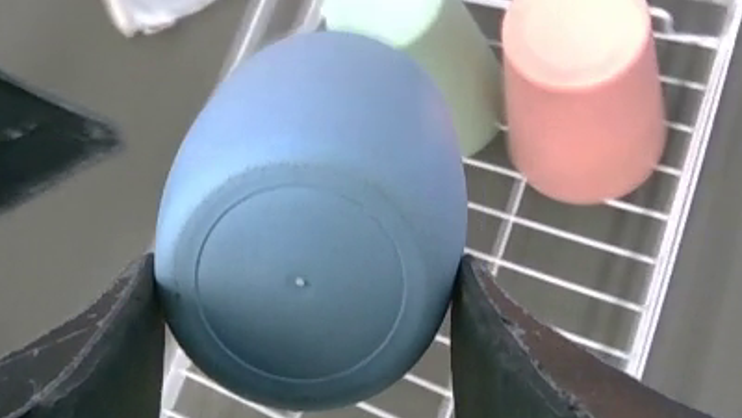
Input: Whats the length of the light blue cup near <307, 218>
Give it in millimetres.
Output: Maybe 79 millimetres.
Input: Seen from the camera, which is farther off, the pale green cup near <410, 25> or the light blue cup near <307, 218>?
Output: The farther one is the pale green cup.
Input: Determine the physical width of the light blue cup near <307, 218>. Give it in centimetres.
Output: Around 5.5 centimetres, I'd say.
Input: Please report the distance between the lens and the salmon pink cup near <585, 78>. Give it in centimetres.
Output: 29.8 centimetres or so.
